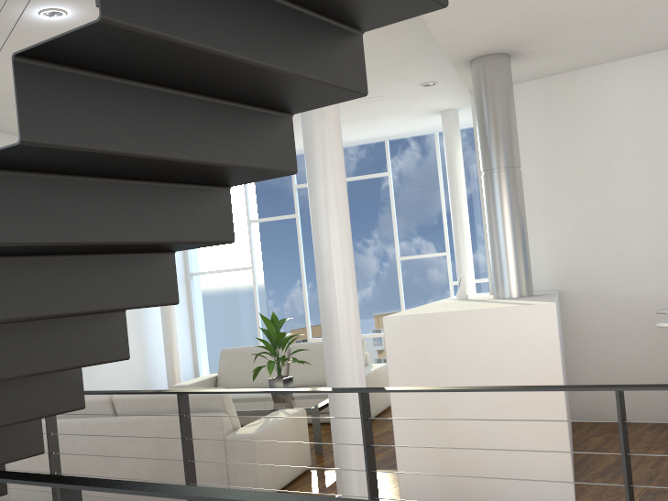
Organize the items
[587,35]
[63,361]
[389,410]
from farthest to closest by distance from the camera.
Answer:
[389,410], [587,35], [63,361]

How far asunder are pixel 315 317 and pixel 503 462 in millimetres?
4970

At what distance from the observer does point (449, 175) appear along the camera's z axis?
702 cm

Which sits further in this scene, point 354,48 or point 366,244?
point 366,244

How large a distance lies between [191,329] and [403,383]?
5.42m

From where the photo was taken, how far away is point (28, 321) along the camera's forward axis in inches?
91.5

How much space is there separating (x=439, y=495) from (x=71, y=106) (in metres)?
2.62

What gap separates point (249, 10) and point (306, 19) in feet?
0.74

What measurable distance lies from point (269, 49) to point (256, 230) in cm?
686

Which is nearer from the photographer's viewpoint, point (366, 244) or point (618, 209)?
point (618, 209)

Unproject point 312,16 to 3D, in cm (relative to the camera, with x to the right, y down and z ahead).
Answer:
(-5, -56, 196)

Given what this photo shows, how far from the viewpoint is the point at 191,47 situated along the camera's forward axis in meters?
1.58

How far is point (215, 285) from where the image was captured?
28.6 feet

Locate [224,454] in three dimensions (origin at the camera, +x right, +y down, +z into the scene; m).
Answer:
(-0.52, 0.98, 3.82)

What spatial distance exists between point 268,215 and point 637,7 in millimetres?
5064

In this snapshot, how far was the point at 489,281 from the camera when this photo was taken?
5.52m

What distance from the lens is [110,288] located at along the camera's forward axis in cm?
229

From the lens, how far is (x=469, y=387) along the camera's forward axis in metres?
2.11

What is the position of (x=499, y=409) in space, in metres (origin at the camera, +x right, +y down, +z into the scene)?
(0.72, 0.69, 3.54)

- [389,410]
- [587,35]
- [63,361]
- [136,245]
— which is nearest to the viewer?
[136,245]

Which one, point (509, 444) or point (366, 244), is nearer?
point (509, 444)

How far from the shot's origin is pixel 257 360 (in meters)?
6.67

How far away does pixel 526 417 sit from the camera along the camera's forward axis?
3514 mm
